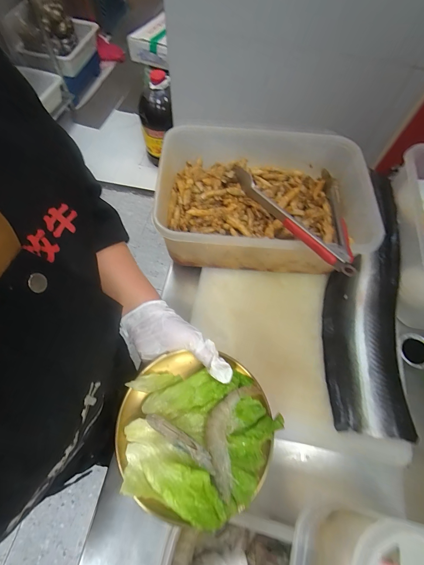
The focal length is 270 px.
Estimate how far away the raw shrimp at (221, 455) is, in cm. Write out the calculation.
Edges: (252, 385), (222, 499)
Real size ~ 12.4 cm
Size in pixels = sqrt((252 - 222)**2 + (499 - 385)**2) = 118 px
Distance = focal length * real size / size in pixels = 270 * 12.4 / 118 = 28.4 cm
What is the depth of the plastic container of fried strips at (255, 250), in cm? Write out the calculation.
Edges: (153, 205), (382, 221)
Real size ~ 39.9 cm
Size in pixels = sqrt((382 - 153)**2 + (221 - 205)**2) = 230 px
Distance = focal length * real size / size in pixels = 270 * 39.9 / 230 = 46.8 cm
